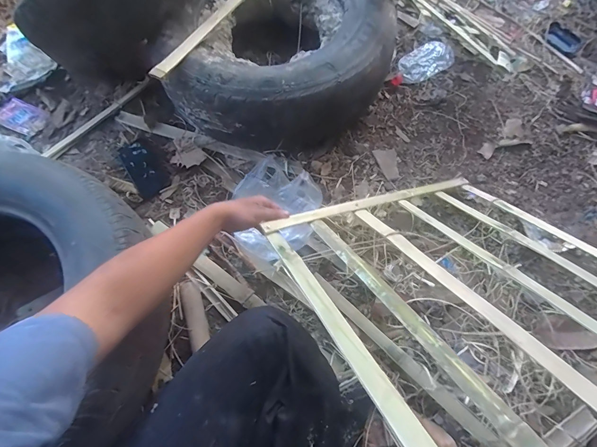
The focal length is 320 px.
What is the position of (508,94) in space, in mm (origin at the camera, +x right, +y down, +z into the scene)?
(587, -360, 892)

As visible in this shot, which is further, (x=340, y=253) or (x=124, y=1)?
(x=124, y=1)

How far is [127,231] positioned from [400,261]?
0.53 metres

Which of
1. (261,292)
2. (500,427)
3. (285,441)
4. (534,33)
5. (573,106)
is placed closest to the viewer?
(500,427)

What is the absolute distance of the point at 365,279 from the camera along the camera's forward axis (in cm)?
44.7

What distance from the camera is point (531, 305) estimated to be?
653 mm

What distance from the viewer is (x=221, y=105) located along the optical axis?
64.2 cm

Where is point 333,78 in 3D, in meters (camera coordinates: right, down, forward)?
(0.070, -0.290, 0.637)

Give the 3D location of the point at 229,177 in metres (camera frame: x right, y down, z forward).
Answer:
(-0.165, -0.110, 0.763)

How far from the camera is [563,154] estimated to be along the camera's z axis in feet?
2.69

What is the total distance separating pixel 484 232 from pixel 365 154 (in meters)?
0.33

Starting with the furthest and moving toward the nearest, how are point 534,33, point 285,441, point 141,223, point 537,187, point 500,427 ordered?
1. point 534,33
2. point 537,187
3. point 141,223
4. point 285,441
5. point 500,427

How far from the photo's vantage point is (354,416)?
1.704 ft

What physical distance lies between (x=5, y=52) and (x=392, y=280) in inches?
50.12

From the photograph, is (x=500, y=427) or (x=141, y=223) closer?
(x=500, y=427)

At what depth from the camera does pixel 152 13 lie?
645 mm

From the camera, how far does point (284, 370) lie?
17.16 inches

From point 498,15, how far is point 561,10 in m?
0.20

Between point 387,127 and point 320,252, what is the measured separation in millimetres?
393

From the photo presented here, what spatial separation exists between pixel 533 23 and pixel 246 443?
134.7cm

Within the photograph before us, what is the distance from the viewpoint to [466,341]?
610mm

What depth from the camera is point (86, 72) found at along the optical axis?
76.2 centimetres

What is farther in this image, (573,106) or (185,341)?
(573,106)
